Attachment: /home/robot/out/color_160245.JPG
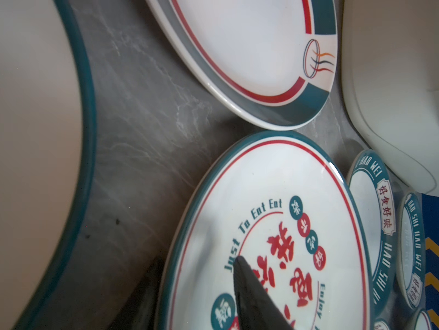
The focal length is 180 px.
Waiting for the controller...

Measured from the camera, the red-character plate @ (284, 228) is 15 cm away.
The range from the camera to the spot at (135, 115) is 9 cm.
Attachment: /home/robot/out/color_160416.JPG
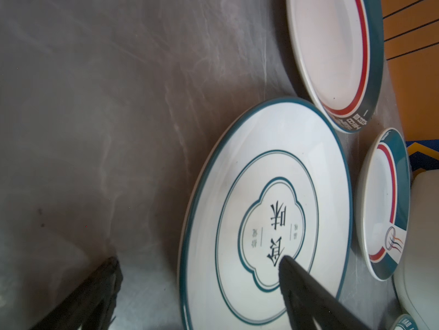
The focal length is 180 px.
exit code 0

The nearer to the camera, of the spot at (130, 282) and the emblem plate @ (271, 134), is the spot at (130, 282).
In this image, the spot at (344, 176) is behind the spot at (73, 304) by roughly 15 cm.
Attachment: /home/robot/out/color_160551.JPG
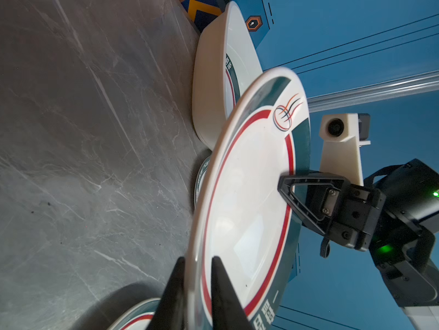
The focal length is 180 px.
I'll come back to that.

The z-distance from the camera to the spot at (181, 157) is 35 cm.
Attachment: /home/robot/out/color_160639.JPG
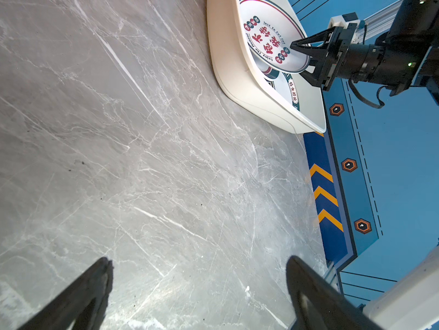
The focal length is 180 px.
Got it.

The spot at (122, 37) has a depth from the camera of 23 cm.
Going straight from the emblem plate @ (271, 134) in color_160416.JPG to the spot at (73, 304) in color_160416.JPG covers 15 cm.
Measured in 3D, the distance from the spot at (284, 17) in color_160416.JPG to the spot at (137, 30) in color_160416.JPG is 14 cm.
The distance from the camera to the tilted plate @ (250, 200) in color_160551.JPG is 16 cm.
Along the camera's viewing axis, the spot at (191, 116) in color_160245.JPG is 11 cm out.
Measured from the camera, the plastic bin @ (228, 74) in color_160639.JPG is 33 cm away.
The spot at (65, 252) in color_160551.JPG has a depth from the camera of 17 cm.
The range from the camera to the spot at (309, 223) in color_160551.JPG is 22 cm.
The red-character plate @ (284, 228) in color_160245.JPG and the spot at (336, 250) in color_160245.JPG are 7 cm apart.
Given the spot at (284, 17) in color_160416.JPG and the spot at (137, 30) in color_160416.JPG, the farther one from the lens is the spot at (284, 17) in color_160416.JPG.
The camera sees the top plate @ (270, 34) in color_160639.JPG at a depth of 44 cm.
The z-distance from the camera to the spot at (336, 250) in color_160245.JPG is 19 cm.
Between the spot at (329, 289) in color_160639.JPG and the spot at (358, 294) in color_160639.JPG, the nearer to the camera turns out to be the spot at (329, 289) in color_160639.JPG.
